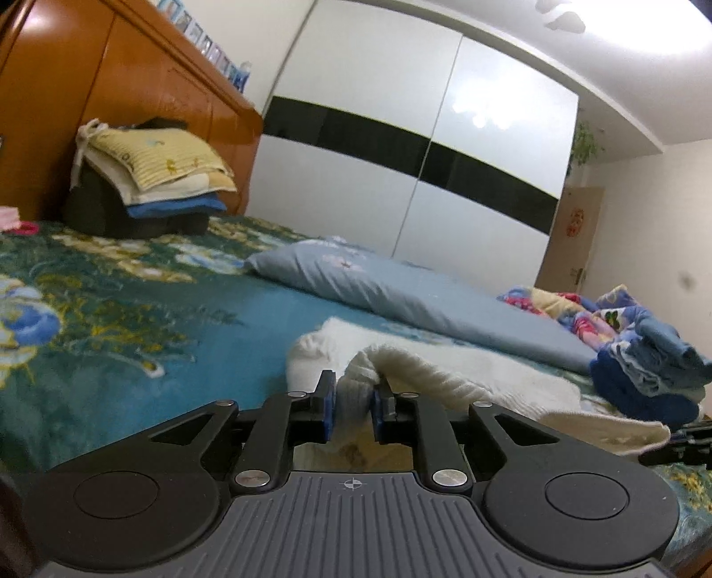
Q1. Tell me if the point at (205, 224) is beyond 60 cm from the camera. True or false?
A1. True

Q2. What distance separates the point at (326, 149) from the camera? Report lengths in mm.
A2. 1918 mm

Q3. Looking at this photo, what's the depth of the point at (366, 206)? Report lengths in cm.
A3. 199.2 cm

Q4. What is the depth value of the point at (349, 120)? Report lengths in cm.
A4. 188.3 cm

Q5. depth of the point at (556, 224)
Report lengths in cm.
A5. 335.7 cm

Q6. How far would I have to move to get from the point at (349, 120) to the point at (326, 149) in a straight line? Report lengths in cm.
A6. 24.8 cm

